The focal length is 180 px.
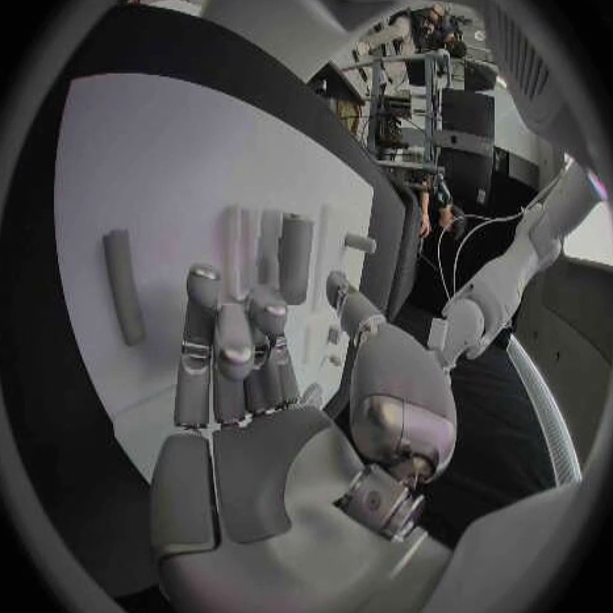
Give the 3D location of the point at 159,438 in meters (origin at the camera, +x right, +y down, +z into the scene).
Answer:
(-0.126, 0.092, 0.105)

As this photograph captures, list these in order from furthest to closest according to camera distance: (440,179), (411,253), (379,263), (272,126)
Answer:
(411,253)
(440,179)
(379,263)
(272,126)

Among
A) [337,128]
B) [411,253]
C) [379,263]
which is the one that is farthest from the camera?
[411,253]

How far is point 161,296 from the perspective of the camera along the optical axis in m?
0.09

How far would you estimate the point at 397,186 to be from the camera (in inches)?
30.38

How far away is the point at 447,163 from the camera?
706 mm

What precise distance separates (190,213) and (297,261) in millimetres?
86

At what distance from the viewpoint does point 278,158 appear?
0.434 ft

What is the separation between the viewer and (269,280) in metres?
0.16

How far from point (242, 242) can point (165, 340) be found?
83 mm

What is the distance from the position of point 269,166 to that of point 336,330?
0.20 meters

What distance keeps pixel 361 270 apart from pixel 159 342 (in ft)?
1.08

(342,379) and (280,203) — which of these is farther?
(342,379)

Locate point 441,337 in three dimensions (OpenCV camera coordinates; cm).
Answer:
(25.2, 4.7, 27.5)

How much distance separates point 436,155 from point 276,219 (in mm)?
1193

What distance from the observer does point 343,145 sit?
200 millimetres

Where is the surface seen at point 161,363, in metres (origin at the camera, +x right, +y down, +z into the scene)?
(-0.106, 0.034, 0.101)

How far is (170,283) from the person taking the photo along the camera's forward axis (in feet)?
0.32

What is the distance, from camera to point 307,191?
16.8cm

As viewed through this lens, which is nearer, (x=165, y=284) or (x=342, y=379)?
(x=165, y=284)

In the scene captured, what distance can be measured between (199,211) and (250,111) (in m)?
0.07

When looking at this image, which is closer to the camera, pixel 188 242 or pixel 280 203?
pixel 188 242

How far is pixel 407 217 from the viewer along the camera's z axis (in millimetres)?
800
